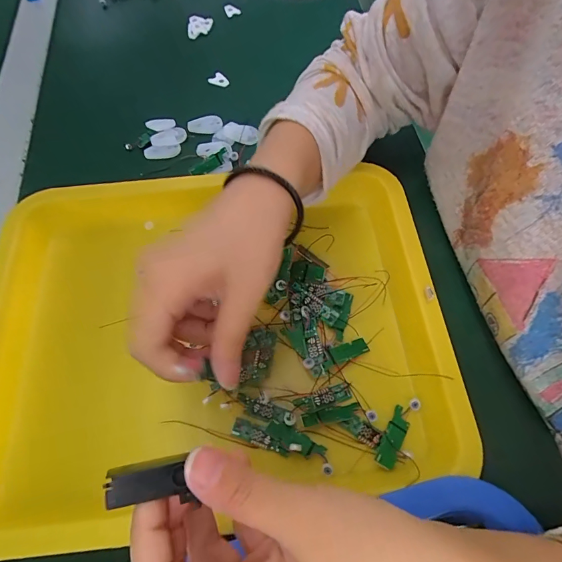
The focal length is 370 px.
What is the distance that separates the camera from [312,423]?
10.14 inches

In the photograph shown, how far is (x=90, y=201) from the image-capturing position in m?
0.317

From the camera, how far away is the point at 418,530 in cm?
14.7

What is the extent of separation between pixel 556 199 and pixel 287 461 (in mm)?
226

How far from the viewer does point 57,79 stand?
463 millimetres

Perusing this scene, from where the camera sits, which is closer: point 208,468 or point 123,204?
point 208,468

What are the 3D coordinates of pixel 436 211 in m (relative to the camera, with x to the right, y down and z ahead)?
(0.137, -0.061, 0.329)

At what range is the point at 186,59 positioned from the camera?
19.71 inches

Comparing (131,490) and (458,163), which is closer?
(131,490)

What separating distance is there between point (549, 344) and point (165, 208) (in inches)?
12.08

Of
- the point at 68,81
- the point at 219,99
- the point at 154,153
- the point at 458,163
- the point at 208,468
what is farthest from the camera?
the point at 219,99

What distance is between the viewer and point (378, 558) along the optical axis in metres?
0.133

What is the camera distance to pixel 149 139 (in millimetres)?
387

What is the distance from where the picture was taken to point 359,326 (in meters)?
0.286

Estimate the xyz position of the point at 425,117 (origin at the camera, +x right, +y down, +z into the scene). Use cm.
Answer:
(11.3, -12.8, 29.2)

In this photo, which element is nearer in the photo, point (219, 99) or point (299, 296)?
point (299, 296)

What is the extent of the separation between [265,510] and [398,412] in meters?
0.154

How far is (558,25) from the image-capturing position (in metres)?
0.173

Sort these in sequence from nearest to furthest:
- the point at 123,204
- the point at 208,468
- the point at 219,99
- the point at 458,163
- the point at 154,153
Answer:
1. the point at 208,468
2. the point at 458,163
3. the point at 123,204
4. the point at 154,153
5. the point at 219,99

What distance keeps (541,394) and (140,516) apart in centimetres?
25.1

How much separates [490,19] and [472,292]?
0.179 metres

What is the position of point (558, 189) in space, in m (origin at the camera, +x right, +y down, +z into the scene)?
(0.150, -0.049, 0.201)

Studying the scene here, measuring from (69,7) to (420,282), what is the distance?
0.575m
